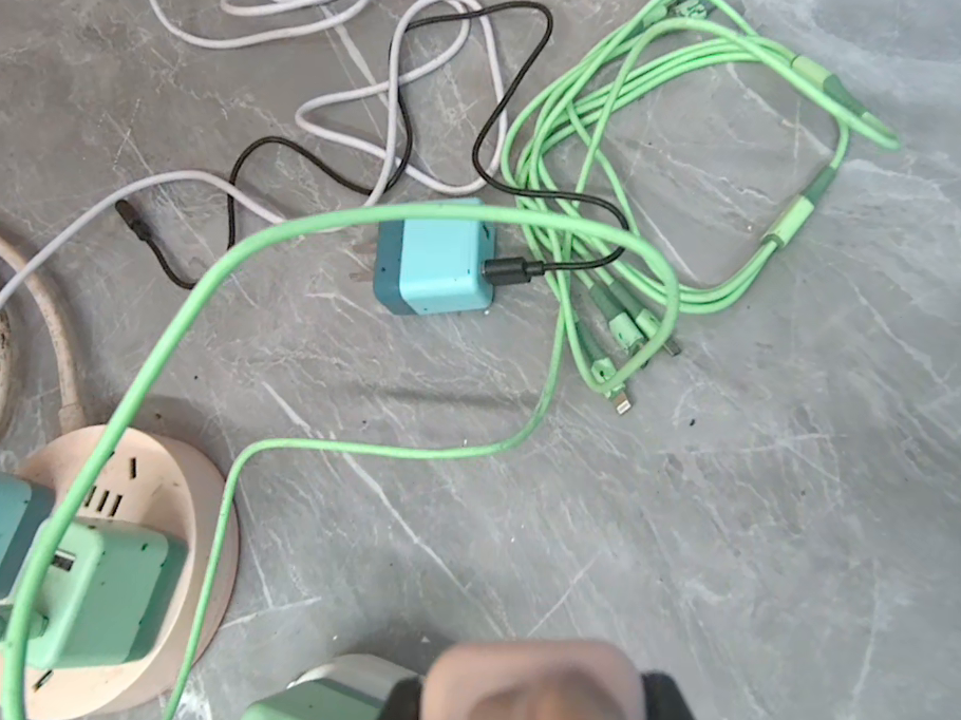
Edge to edge, the teal adapter @ (430, 256) spans 44 mm.
